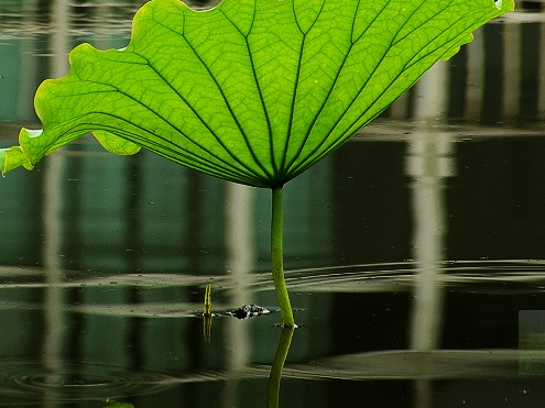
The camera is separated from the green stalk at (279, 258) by 116.4 centimetres.
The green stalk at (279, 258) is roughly 0.8 centimetres across.
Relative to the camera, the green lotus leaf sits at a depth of 112.7 centimetres.
